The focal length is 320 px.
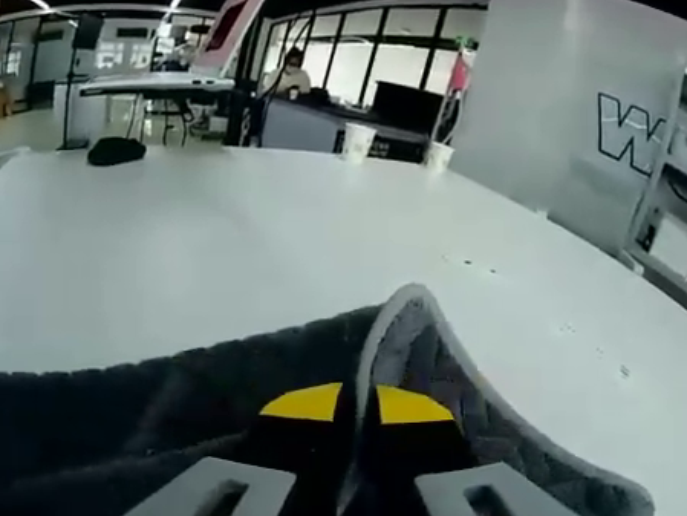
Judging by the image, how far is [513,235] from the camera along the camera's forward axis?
531 millimetres

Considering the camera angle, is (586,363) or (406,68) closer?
(586,363)

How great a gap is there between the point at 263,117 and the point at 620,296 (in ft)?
9.094

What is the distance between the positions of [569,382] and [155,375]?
290 mm

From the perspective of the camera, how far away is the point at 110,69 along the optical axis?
12.137 ft

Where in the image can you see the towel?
[453,408]

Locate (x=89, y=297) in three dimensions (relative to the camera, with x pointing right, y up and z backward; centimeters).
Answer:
(-17.2, -3.0, -17.0)

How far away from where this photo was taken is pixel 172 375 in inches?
5.29

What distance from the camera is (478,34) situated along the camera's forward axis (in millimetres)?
2612

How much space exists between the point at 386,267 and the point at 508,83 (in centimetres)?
246.2

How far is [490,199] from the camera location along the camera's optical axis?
76.6cm

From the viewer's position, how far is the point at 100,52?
343.1cm

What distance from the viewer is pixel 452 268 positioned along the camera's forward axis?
1.134 ft

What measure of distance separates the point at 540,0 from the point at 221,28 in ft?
8.307

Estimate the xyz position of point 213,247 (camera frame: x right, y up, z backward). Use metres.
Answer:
(-0.113, 0.008, -0.268)

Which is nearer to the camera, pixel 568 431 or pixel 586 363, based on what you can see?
pixel 568 431

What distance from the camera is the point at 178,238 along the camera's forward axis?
26.5cm

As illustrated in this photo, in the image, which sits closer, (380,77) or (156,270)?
(156,270)
